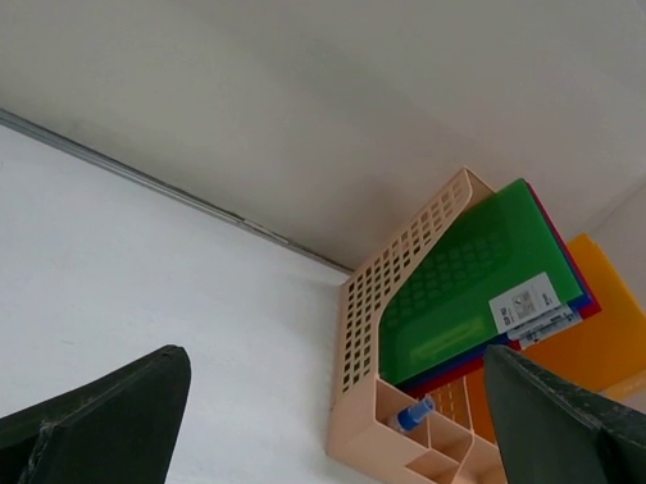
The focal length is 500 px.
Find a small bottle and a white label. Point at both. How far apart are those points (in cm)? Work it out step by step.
Small bottle: pixel (409, 418), depth ~ 53.4 cm
White label: pixel (532, 298), depth ~ 54.6 cm
Offset in the image plane ~ 18.6 cm
Depth offset = 54.6 - 53.4 = 1.2 cm
Straight-line distance = sqrt(offset in the image plane**2 + depth offset**2) = sqrt(18.6**2 + 1.2**2) = 18.6 cm
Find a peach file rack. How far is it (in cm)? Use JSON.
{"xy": [444, 465], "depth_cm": 59.5}
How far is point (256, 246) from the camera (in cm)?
73.2
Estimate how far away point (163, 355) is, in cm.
13.2
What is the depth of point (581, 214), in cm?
94.6
